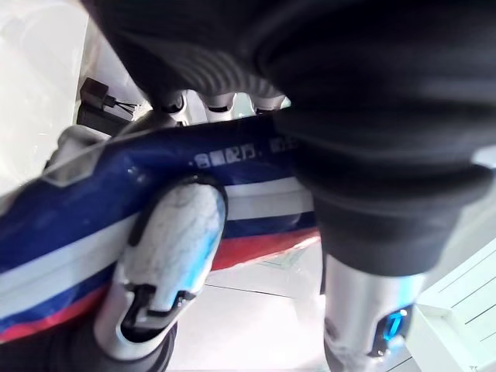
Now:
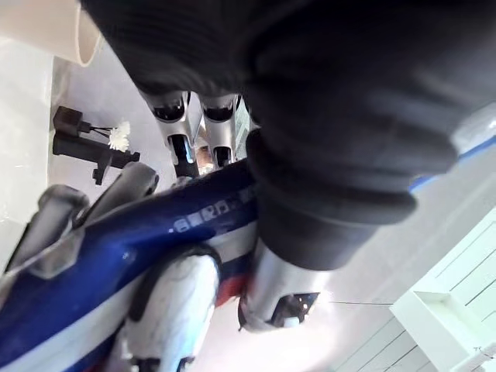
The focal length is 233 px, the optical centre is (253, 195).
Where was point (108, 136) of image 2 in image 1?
[131, 112]
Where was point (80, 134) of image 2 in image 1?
[105, 108]
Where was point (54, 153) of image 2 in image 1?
[78, 124]
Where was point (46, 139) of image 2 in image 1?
[71, 108]
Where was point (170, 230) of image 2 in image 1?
moved
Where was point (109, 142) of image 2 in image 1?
[132, 118]
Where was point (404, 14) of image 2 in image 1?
on the gripper
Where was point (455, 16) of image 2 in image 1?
on the gripper
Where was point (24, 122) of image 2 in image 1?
[52, 90]
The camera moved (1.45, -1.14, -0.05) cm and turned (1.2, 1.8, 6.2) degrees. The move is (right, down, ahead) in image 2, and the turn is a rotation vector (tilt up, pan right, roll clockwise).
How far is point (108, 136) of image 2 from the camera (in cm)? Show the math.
Same point in image 1: (131, 112)
Lens distortion: small
With the camera's turn undone = (131, 112) rotated by (-1.2, -1.8, -6.2) degrees = (114, 130)
Shift in x = 114 - 108 = 6 px, too small to triangulate
Estimated depth: about 53.8 cm
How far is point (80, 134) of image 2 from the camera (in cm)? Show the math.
Same point in image 1: (105, 108)
Lens distortion: small
With the camera's turn undone = (105, 108) rotated by (-1.2, -1.8, -6.2) degrees = (87, 129)
Shift in x = 87 - 80 = 7 px, too small to triangulate
Estimated depth: about 52.5 cm
